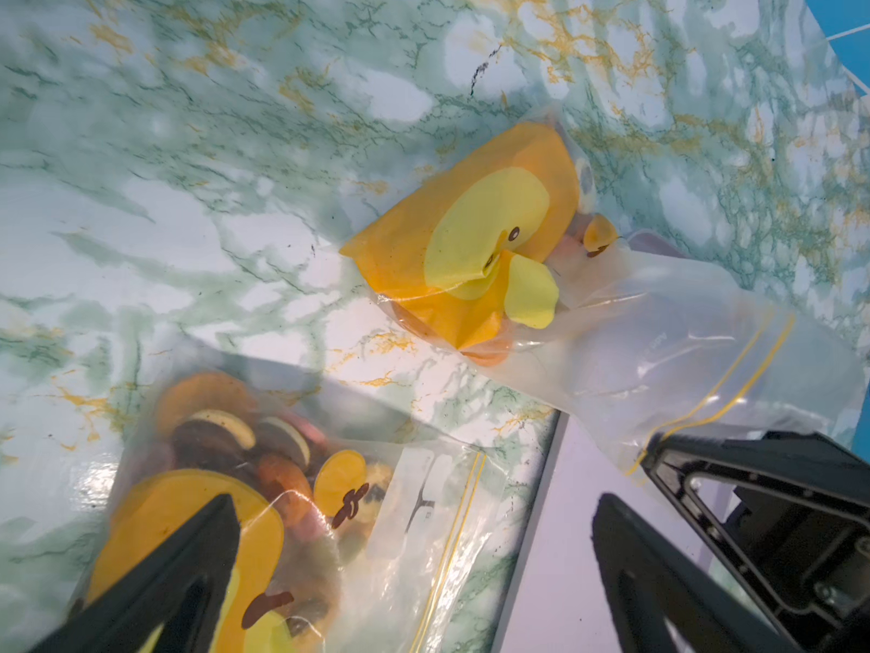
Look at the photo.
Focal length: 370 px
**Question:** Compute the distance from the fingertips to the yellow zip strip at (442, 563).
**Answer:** approximately 19.1 cm

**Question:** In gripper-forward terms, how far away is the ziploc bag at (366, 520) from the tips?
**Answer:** approximately 6.1 cm

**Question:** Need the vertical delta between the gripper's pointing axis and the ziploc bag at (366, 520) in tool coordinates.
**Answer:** down: 9.2 cm

